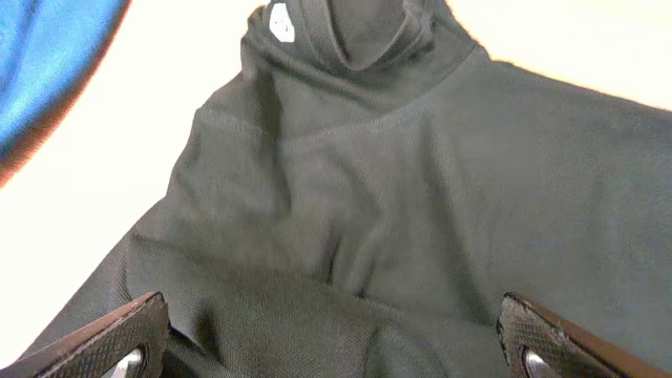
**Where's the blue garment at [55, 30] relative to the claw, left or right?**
left

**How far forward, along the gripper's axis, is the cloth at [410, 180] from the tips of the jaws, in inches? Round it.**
5 inches

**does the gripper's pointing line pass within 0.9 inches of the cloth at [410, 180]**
no

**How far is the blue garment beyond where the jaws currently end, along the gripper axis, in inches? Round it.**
6 inches

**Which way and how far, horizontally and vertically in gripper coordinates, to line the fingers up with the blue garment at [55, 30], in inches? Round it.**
7 inches left, then 3 inches up

